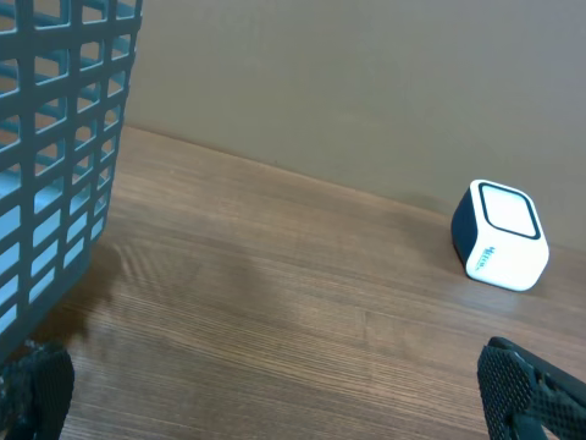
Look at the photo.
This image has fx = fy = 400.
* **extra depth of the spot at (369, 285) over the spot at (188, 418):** 6.9 inches
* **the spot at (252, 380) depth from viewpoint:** 11.3 inches
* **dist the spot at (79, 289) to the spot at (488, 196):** 18.7 inches
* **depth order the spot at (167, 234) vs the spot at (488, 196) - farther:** The spot at (488, 196)
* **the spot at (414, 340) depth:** 14.5 inches
